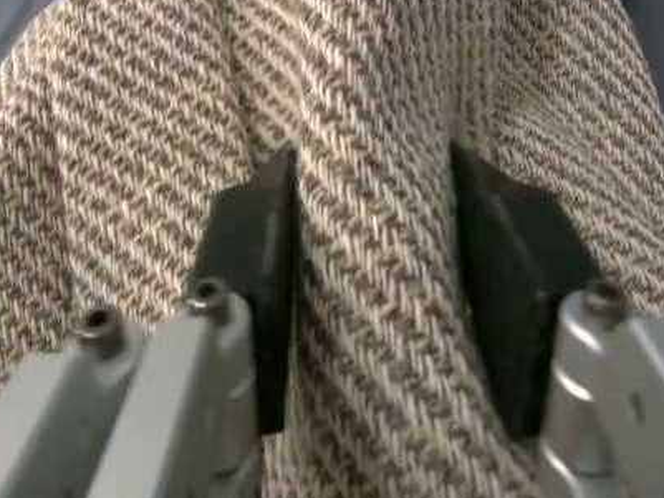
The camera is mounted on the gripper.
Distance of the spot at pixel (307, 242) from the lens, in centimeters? Looking through the camera, the spot at pixel (307, 242) is about 11.8 centimeters away.
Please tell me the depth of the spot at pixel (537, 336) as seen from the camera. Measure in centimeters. From the lens, the spot at pixel (537, 336) is about 9.3 centimeters away.
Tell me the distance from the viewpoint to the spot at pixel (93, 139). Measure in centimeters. The distance from the camera to the spot at pixel (93, 139) is 14.8 centimeters.
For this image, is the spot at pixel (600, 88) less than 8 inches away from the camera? Yes
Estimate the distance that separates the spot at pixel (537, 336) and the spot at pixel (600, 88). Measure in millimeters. A straight line from the spot at pixel (537, 336) to the spot at pixel (600, 88) would be 90 millimeters long.
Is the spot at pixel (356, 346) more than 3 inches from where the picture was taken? Yes
